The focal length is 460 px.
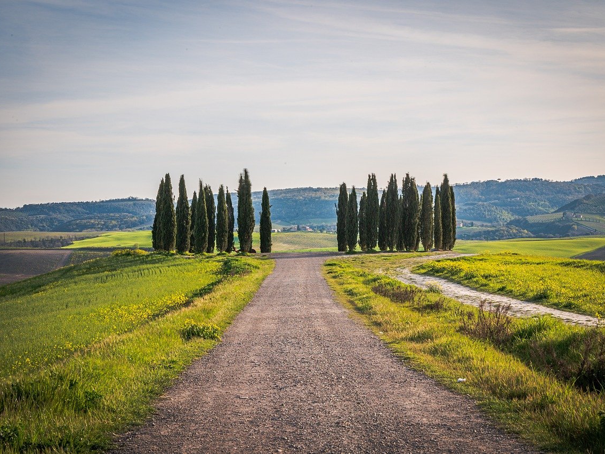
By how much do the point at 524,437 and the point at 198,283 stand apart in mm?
25105

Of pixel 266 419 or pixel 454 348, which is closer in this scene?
pixel 266 419

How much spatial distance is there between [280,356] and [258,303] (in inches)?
374

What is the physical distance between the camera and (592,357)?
8.98 metres

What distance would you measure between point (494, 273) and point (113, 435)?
28645 millimetres

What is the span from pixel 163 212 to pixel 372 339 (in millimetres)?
56240

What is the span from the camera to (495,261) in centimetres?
4244

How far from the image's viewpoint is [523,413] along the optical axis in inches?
263

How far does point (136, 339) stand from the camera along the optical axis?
12.0 meters

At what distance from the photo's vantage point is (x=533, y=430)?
6106 millimetres

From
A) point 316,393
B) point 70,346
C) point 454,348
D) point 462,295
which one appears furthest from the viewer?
point 462,295

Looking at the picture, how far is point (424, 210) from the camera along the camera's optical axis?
72044 mm

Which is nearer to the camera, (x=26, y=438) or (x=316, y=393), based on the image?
(x=26, y=438)

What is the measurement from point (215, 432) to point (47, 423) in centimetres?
231

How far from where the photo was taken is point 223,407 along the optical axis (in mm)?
7242

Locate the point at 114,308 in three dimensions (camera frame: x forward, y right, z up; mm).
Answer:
(20226, -8137, -3544)

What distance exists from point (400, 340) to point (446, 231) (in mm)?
64361

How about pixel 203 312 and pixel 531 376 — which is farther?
pixel 203 312

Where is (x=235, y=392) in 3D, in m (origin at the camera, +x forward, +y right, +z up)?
(8.01, -1.16, -2.87)

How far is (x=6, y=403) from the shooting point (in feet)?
23.4

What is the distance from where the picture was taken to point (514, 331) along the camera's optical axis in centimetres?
1224

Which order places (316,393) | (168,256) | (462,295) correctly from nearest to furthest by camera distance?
1. (316,393)
2. (462,295)
3. (168,256)

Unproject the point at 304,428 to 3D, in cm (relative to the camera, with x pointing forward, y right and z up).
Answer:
(633, 2, -275)
